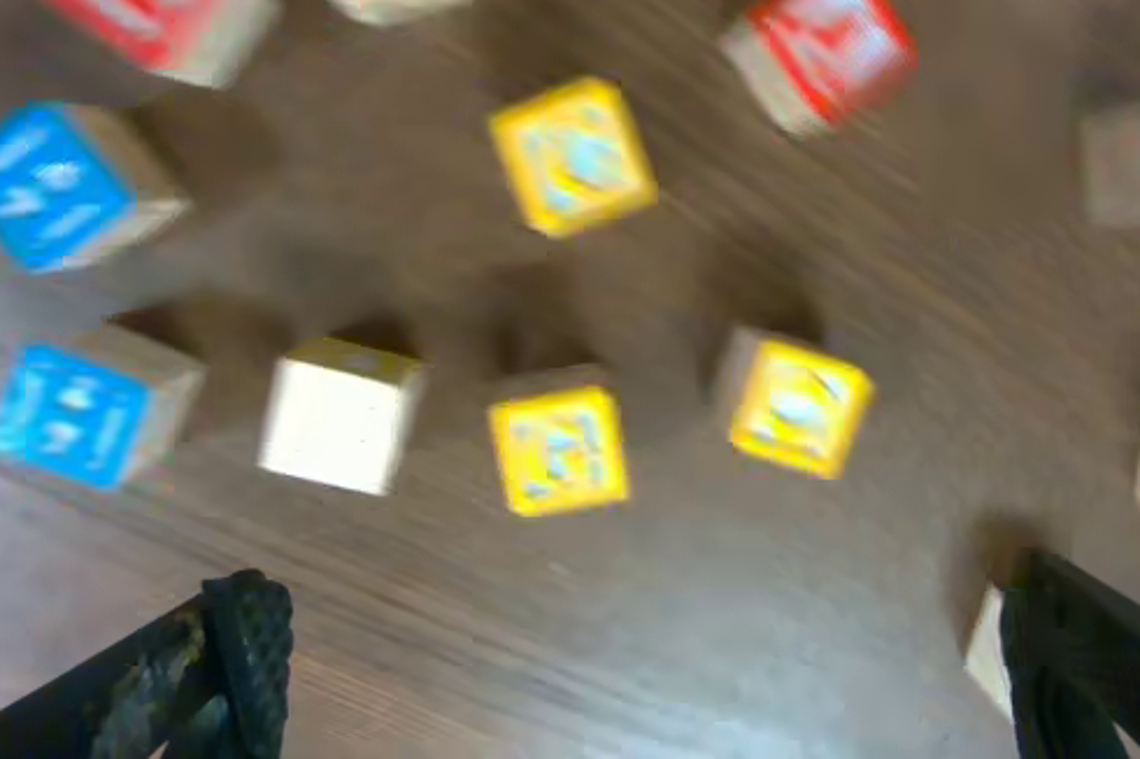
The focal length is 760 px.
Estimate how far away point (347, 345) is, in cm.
21.6
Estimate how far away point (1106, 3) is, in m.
0.225
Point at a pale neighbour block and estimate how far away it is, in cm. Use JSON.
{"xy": [345, 396], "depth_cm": 19.2}
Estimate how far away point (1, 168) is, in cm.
17.4
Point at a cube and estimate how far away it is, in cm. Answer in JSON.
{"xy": [101, 394], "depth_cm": 18.6}
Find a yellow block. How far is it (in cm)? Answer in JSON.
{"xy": [810, 389], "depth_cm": 20.4}
